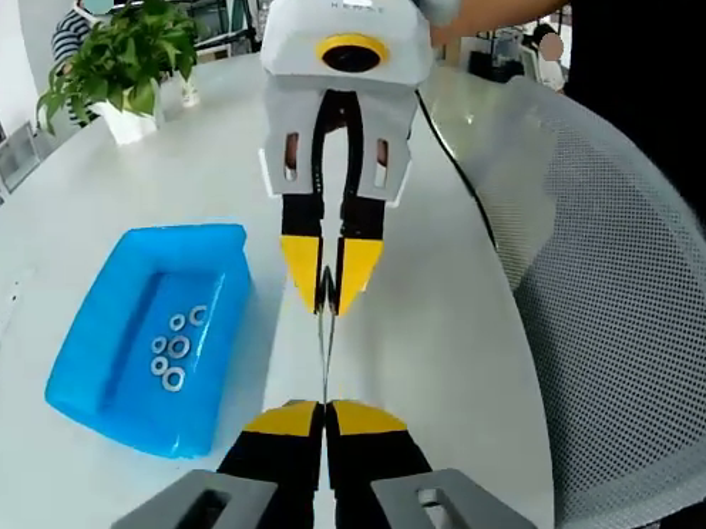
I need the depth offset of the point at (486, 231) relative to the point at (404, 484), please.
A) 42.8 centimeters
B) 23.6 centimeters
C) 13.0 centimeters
B
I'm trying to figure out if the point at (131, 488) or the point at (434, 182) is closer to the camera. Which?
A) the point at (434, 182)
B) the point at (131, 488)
B
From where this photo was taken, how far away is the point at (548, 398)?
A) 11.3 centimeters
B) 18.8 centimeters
B
